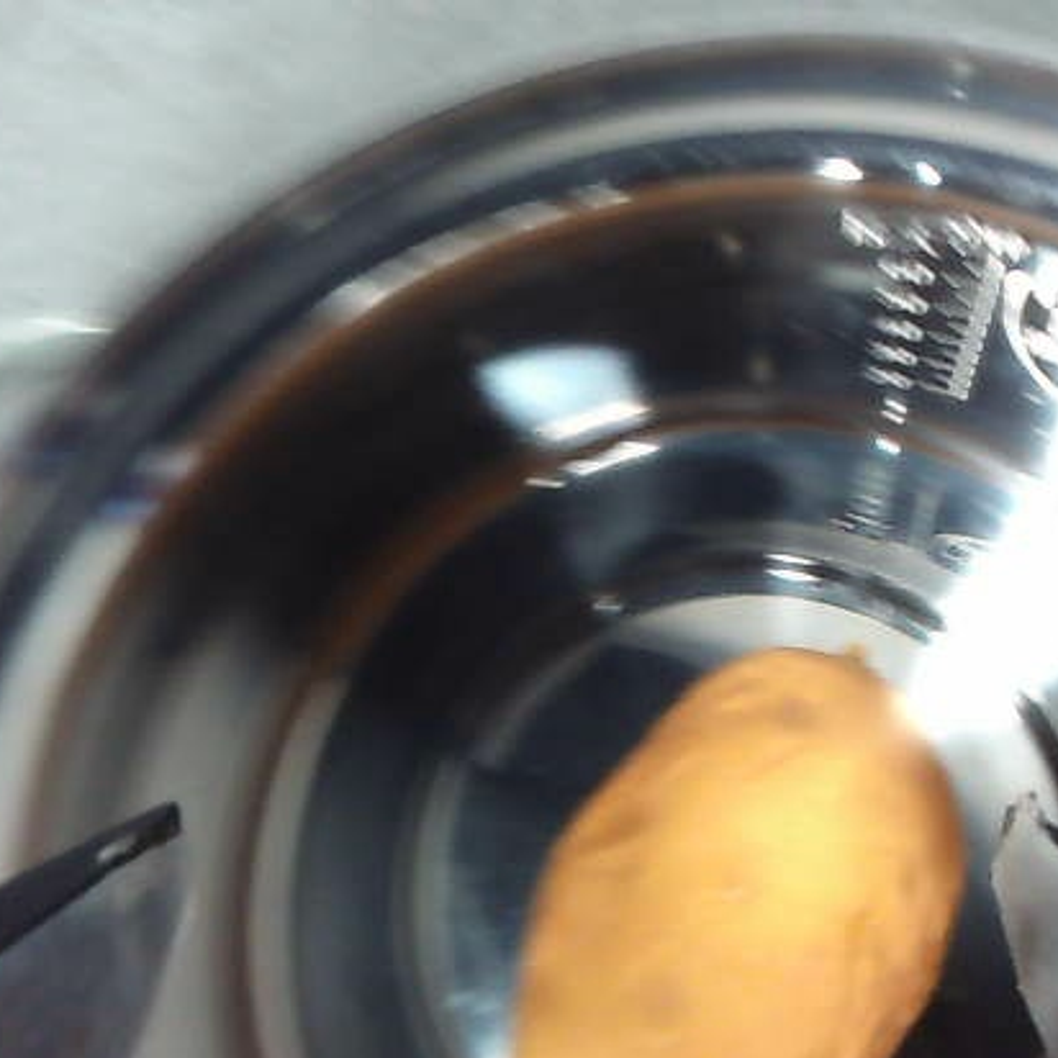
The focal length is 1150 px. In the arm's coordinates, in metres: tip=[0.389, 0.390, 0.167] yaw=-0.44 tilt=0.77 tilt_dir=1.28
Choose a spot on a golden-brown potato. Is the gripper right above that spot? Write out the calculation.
Golden-brown potato: at (745, 910)
Going straight down, the gripper lands at: (627, 884)
Gap right in the image ≈ 0.017 m
Gap up in the image ≈ -0.004 m
Image right, in the arm's axes = (cos(yaw), sin(yaw)) = (cos(-0.44), sin(-0.44)) = (0.905, -0.426)
Image up, in the arm's axes = (-sin(yaw), cos(yaw)) = (0.426, 0.905)
Move = gap right × image right + gap up × image up = 0.017 × (0.905, -0.426) + (-0.004) × (0.426, 0.905) = (0.014, -0.011) m
New position = tip + move = (0.389, 0.390) + (0.014, -0.011) = (0.403, 0.379) m
Length of the move = √(0.014² + (-0.011)²) = 0.018 m
Lined up (within 0.02 m)? 0.018 < 0.02, so yes
